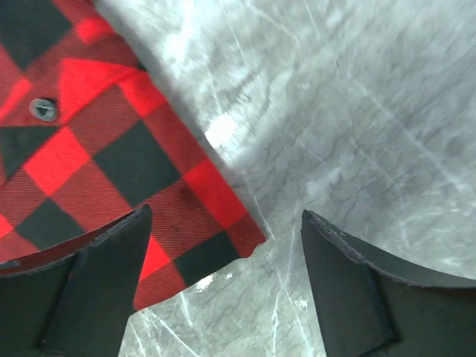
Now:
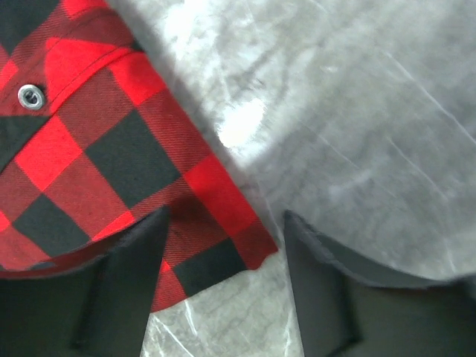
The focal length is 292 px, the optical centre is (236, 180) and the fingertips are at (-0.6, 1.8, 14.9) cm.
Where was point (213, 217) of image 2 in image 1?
[209, 213]
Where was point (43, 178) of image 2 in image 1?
[50, 183]
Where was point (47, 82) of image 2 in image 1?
[59, 96]
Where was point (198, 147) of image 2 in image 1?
[196, 152]
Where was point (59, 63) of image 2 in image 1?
[71, 80]
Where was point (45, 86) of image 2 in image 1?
[58, 100]
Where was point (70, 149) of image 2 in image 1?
[78, 156]
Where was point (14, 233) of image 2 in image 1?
[16, 237]
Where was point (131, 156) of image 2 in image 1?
[135, 161]
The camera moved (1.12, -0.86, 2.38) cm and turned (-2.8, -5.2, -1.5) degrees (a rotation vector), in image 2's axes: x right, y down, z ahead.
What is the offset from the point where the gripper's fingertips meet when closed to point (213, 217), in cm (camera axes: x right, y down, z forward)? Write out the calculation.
Same point in image 1: (209, 213)
Lens distortion: small
Corrected for the turn = (209, 213) rotated by (2.8, 5.2, 1.5) degrees = (235, 198)
Disparity in x = 235 − 213 = 22 px
Pixels from centre = 235 − 236 = -1 px
Depth = (focal length × move right − pixels from centre × move ahead) / disparity = (292 × 1.12 − (-1) × 2.38) / 22 = (327.04 − (-2.38)) / 22 = 329.42 / 22 = 15.0 cm
Right of the camera = (x − centre x) × depth / focal length = (213 − 236) × 15.0 / 292 = -1.2 cm
Down from the camera = (y − centre y) × depth / focal length = (217 − 180) × 15.0 / 292 = 1.9 cm
Offset = (right, down, depth) − fingertips = (-1.2, 1.9, 15.0) − (-0.6, 1.8, 14.9) = (-0.6, 0.1, 0.1) cm
Between the fingers? yes
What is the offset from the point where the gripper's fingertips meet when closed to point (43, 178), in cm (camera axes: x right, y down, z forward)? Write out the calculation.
Same point in image 1: (50, 183)
Lens distortion: small
Corrected for the turn = (50, 183) rotated by (2.8, 5.2, 1.5) degrees = (85, 165)
Disparity in x = 85 − 43 = 42 px
Pixels from centre = 85 − 236 = -151 px
Depth = (focal length × move right − pixels from centre × move ahead) / disparity = (292 × 1.12 − (-151) × 2.38) / 42 = (327.04 − (-359.38)) / 42 = 686.42 / 42 = 16.3 cm
Right of the camera = (x − centre x) × depth / focal length = (43 − 236) × 16.3 / 292 = -10.8 cm
Down from the camera = (y − centre y) × depth / focal length = (178 − 180) × 16.3 / 292 = -0.1 cm
Offset = (right, down, depth) − fingertips = (-10.8, -0.1, 16.3) − (-0.6, 1.8, 14.9) = (-10.2, -1.9, 1.4) cm
Between the fingers? no
